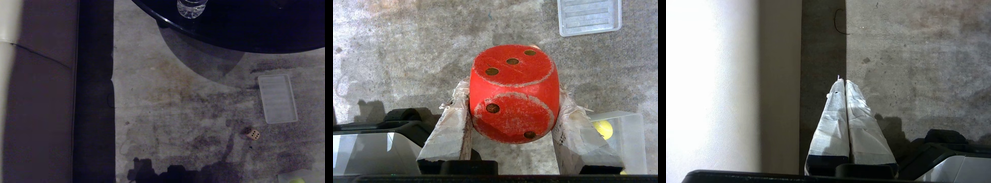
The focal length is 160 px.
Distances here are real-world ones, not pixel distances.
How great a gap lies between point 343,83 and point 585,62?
86.5cm

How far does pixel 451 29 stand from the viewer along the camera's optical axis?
0.55m

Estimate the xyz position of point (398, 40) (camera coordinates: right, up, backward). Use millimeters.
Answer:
(-339, 183, -564)

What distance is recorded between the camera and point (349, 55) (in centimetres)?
58.4

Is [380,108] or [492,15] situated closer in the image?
[492,15]

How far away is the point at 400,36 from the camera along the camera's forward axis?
56.1 cm

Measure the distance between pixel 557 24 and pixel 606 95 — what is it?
0.938ft

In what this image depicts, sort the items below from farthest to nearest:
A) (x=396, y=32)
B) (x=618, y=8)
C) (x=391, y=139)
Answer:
(x=396, y=32)
(x=618, y=8)
(x=391, y=139)

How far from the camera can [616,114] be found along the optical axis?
0.52 meters

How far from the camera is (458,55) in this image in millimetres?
557

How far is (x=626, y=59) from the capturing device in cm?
52.4

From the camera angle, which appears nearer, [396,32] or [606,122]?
[606,122]

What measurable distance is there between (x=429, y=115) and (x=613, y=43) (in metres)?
0.67

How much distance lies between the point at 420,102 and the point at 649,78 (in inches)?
30.76

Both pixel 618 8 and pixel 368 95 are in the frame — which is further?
pixel 368 95

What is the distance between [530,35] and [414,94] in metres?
0.45

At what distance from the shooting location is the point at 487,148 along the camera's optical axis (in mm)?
595

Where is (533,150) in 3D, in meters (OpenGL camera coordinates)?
(0.138, -0.205, -0.583)

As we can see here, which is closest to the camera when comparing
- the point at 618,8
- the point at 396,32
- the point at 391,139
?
the point at 391,139

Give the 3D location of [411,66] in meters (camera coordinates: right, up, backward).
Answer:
(-0.296, 0.091, -0.573)

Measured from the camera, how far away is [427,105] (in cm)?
58.8

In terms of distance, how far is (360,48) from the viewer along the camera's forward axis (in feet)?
1.89

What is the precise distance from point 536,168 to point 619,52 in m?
0.49
